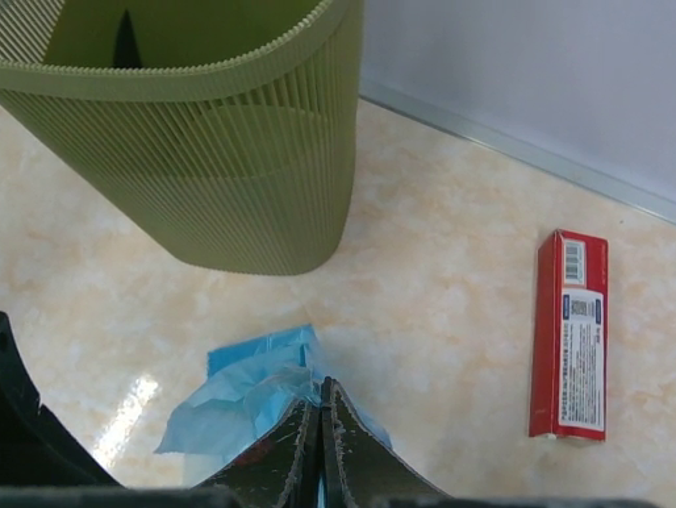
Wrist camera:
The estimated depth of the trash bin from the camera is ten inches.
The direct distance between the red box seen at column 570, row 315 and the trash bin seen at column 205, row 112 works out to thirteen inches.
